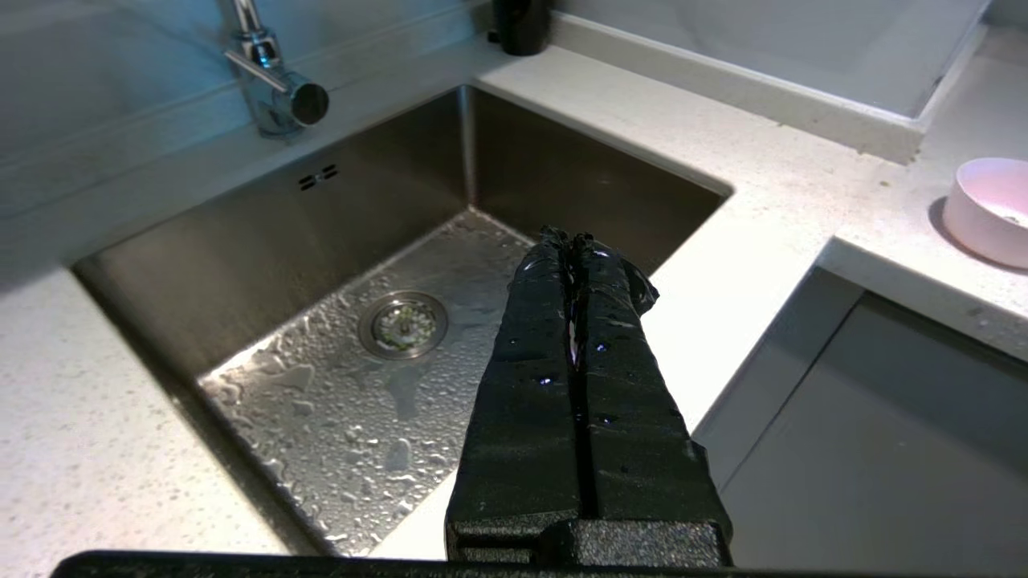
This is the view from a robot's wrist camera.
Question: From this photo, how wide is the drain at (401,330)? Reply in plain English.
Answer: Roughly 11.3 cm.

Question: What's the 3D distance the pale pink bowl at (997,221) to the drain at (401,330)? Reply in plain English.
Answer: That's roughly 61.1 cm.

